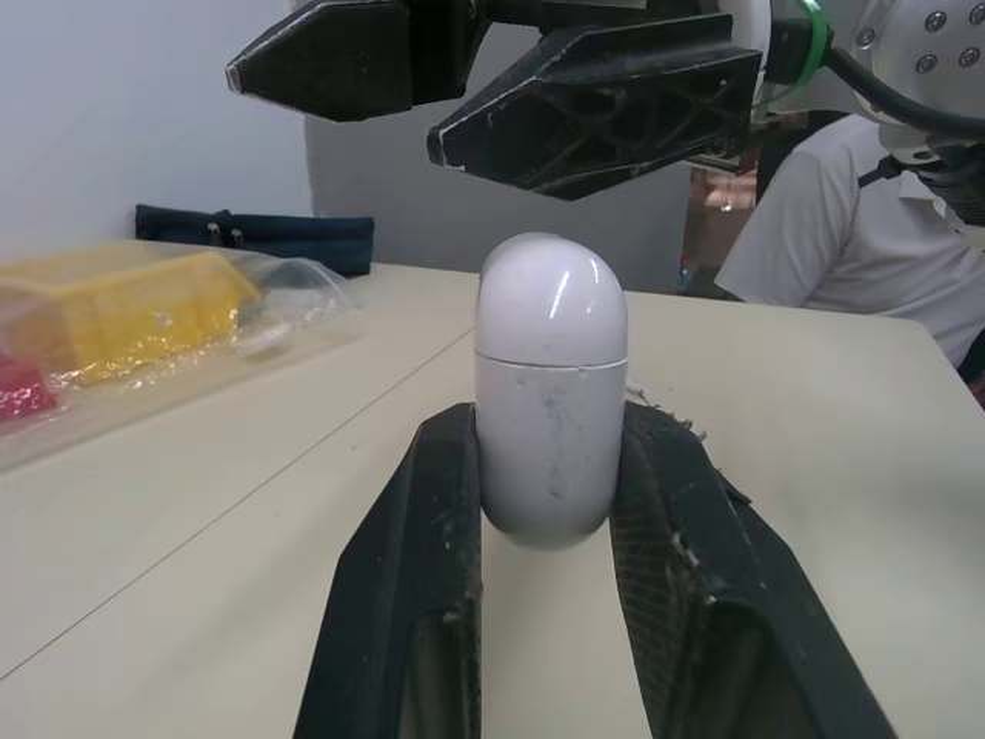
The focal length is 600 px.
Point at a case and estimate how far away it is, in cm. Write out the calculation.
Location: (551, 384)
Edge pixels: (550, 234), (550, 548)
Span in pixels = 548 − 234 = 314 px
Physical span ≈ 4.4 cm
Distance = focal length × physical span ÷ span in pixels = 600 × 4.4 ÷ 314 = 8.4 cm
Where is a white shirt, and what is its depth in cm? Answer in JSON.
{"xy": [831, 233], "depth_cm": 86.1}
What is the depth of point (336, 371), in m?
0.460
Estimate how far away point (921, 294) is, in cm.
87.4
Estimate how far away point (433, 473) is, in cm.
7.4
